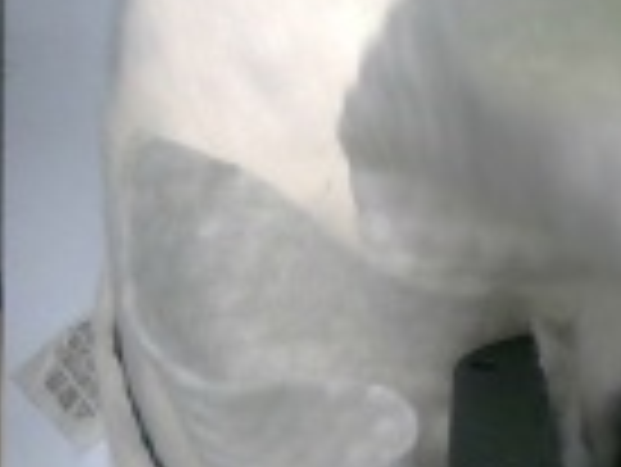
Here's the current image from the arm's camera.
lens-to-point at (478, 11) distance ... 3.8 in
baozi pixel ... Not found
the small tag camera depth ... 13.3 in
